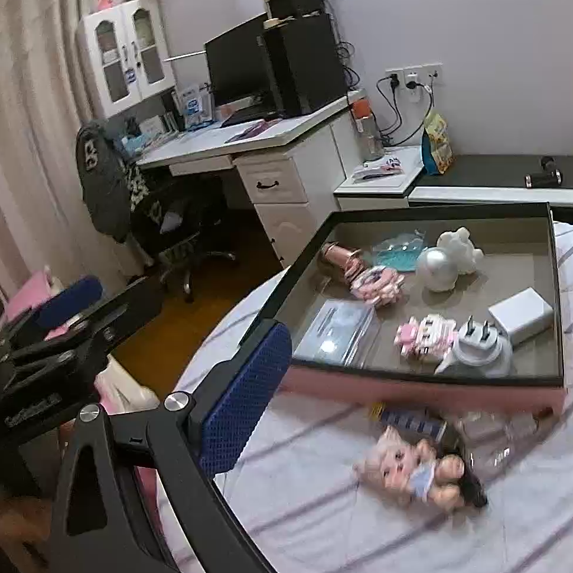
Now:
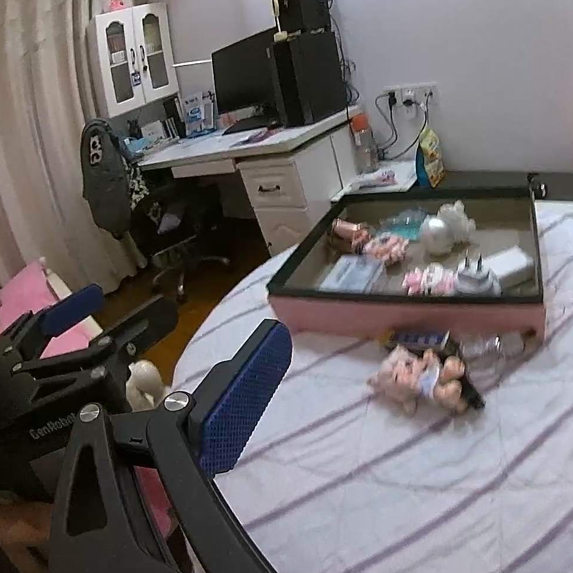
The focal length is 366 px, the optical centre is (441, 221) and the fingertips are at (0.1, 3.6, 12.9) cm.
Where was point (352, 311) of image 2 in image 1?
[337, 381]
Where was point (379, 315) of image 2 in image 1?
[367, 388]
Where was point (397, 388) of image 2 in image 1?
[386, 486]
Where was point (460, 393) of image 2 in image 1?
[459, 495]
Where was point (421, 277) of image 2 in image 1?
[417, 332]
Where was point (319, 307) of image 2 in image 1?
[301, 374]
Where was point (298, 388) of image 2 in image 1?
[281, 465]
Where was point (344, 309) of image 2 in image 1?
[328, 378]
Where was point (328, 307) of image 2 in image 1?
[310, 374]
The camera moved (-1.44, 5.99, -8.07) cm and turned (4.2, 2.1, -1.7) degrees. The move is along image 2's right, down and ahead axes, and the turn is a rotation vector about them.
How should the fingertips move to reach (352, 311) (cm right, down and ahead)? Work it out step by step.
In image 1: (337, 381)
Lens distortion: too large to triangulate
Depth ≈ 33.4 cm
Right of the camera ≈ -8.5 cm
Down from the camera ≈ 8.5 cm
Offset = (right, down, depth) − fingertips = (-8.5, 8.5, 33.4) − (0.1, 3.6, 12.9) = (-8.6, 4.9, 20.5) cm
Is that point where the fingertips would close? no
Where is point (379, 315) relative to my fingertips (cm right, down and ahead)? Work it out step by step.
In image 1: (367, 388)
Lens distortion: too large to triangulate
Depth ≈ 33.0 cm
Right of the camera ≈ -5.8 cm
Down from the camera ≈ 8.7 cm
Offset = (right, down, depth) − fingertips = (-5.8, 8.7, 33.0) − (0.1, 3.6, 12.9) = (-5.9, 5.1, 20.1) cm
Is that point where the fingertips would close? no
